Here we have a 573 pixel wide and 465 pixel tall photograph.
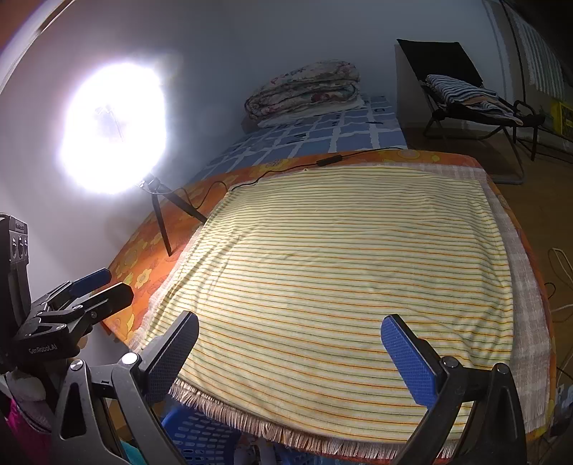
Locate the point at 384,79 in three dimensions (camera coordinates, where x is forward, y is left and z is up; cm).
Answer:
(118.8, -73.3, 129.0)

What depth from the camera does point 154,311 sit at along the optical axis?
35.0 cm

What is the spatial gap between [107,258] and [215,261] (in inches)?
25.56

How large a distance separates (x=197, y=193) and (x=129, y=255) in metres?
0.338

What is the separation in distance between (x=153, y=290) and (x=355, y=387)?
438 mm

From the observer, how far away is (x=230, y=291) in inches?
12.93

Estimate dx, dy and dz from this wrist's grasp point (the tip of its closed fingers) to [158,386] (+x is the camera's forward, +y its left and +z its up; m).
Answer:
(-0.065, 0.053, -0.019)

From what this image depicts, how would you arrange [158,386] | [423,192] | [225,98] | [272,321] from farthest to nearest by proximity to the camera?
[225,98] → [423,192] → [272,321] → [158,386]

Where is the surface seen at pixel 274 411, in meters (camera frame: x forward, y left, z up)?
(0.186, 0.015, -0.173)

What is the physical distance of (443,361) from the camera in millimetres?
61

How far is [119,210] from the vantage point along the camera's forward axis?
2.318 ft

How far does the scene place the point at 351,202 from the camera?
38.0 cm

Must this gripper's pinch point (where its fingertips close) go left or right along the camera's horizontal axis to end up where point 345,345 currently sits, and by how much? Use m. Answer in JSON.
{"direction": "right", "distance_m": 0.061}

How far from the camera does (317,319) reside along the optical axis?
0.822 feet

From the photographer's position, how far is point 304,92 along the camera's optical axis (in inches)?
42.37

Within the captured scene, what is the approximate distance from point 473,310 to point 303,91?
1.344 meters

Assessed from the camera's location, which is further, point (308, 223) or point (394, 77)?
point (394, 77)

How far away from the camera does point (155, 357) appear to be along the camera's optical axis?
0.228 ft

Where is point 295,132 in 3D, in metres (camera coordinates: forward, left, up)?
(0.977, -0.034, 0.571)

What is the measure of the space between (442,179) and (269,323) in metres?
0.414

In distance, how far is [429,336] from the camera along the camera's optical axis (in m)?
0.187

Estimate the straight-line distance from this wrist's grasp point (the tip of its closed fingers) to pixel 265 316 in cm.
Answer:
15.9

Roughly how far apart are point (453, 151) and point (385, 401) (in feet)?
4.865

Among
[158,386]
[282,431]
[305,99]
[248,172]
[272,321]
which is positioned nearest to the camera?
[158,386]

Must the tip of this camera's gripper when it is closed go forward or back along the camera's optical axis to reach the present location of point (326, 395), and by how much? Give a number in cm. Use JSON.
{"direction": "forward", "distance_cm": 5.7}

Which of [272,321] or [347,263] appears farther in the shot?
[347,263]

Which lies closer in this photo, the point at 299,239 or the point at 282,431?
the point at 282,431
